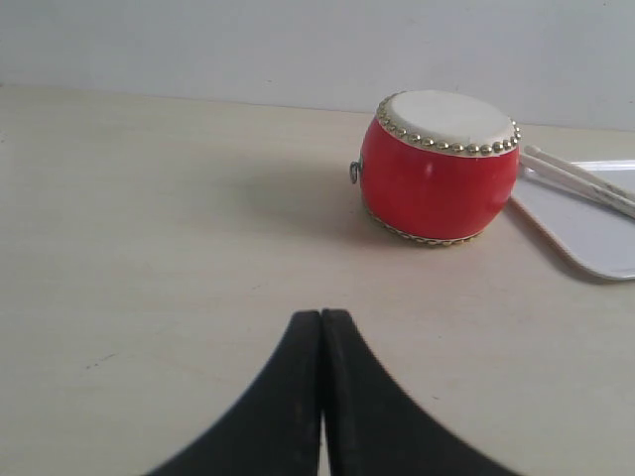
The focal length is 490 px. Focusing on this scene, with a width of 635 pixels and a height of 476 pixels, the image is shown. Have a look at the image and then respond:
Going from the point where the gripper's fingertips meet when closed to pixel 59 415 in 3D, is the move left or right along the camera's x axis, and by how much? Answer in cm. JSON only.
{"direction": "left", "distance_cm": 14.7}

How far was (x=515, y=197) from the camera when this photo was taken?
0.51 metres

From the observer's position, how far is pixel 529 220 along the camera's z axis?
0.49 meters

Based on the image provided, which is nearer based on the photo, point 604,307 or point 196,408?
point 196,408

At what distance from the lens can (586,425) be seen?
1.000ft

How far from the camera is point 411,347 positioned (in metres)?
0.34

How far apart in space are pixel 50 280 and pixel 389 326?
25.2 centimetres

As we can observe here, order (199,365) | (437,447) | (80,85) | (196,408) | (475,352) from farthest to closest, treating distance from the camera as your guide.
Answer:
(80,85), (475,352), (199,365), (196,408), (437,447)

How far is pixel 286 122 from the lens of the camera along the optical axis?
63.0 cm

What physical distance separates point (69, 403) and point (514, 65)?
2.016ft

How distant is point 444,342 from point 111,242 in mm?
274

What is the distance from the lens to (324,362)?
9.7 centimetres

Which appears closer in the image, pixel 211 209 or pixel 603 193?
pixel 211 209

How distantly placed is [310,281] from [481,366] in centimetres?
13.8

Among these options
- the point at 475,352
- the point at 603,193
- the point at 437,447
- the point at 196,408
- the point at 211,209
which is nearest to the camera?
the point at 437,447

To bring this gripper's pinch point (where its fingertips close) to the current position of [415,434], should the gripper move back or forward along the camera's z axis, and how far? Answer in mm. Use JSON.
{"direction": "back", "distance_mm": 52}

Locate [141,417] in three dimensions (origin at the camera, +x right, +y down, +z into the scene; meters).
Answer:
(-0.100, 0.116, 0.283)

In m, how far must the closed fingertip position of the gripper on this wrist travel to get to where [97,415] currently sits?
0.22

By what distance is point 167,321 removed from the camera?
1.121 feet

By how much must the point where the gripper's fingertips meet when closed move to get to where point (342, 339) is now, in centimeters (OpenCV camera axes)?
(0.4, -0.7, -2.1)

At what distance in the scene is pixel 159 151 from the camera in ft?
1.76

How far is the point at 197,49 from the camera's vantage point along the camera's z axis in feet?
2.04

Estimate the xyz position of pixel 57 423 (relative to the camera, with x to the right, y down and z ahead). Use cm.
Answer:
(-14.4, 11.6, 27.6)

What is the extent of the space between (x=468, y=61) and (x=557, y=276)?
33.1 centimetres

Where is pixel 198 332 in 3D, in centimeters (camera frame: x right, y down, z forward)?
(-8.0, 8.0, 33.6)

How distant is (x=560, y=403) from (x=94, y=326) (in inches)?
12.20

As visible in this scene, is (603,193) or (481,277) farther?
(603,193)
